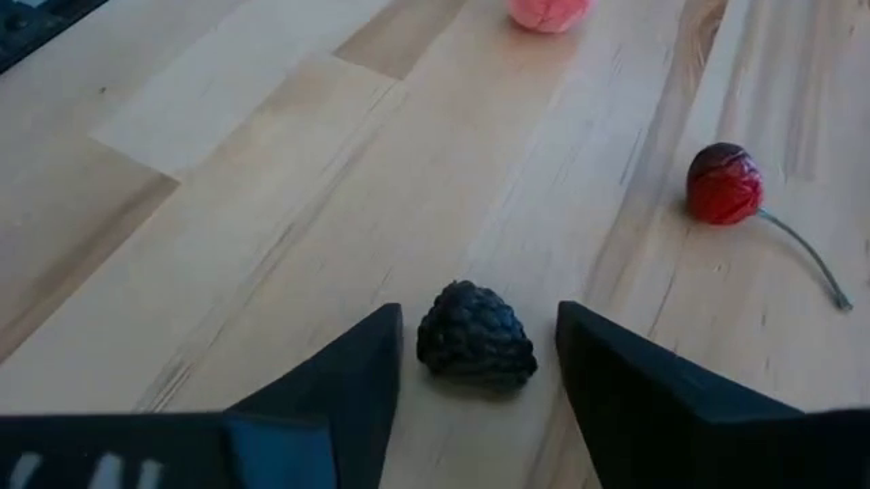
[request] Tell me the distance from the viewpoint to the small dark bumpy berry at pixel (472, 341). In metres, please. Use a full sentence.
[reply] In camera coordinates, the small dark bumpy berry at pixel (472, 341) has a depth of 0.096 m.
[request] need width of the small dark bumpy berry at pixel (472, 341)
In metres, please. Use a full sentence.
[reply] The real-world width of the small dark bumpy berry at pixel (472, 341) is close to 0.025 m.
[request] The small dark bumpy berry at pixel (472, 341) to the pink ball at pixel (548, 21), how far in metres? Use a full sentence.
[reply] A straight line from the small dark bumpy berry at pixel (472, 341) to the pink ball at pixel (548, 21) would be 0.121 m long.
